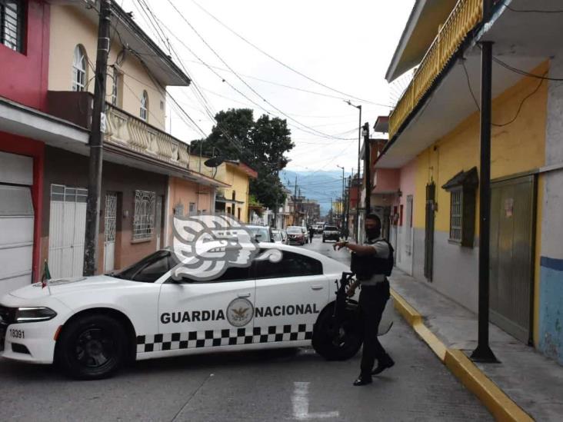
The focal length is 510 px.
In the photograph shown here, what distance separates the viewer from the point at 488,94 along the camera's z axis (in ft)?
18.9

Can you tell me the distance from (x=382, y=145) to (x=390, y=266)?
75.3 ft

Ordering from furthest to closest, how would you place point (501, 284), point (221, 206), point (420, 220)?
point (221, 206)
point (420, 220)
point (501, 284)

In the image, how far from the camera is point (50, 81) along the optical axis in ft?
33.4

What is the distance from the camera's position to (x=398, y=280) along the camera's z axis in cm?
1448

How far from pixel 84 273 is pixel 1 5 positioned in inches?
188

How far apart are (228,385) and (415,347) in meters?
3.11

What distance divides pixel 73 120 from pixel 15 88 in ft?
4.02

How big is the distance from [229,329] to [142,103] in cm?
1266

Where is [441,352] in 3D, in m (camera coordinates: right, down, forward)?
(2.01, 1.77, 6.32)

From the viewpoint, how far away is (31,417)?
13.2 ft

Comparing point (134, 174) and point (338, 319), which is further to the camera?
point (134, 174)

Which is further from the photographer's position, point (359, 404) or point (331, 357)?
point (331, 357)

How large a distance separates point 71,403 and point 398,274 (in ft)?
42.9

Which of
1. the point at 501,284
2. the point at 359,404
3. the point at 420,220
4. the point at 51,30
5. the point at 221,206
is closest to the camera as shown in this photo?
the point at 359,404

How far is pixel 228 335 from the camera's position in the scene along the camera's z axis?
18.0 ft

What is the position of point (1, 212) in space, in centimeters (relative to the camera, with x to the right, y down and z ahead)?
(-459, 3, 830)

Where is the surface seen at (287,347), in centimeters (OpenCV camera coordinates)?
(7, 168, 621)

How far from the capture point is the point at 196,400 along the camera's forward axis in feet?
14.8

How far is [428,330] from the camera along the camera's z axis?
25.0ft

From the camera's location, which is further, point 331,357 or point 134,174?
point 134,174

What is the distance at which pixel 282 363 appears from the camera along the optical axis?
586 cm

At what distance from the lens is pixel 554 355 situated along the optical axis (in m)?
5.68
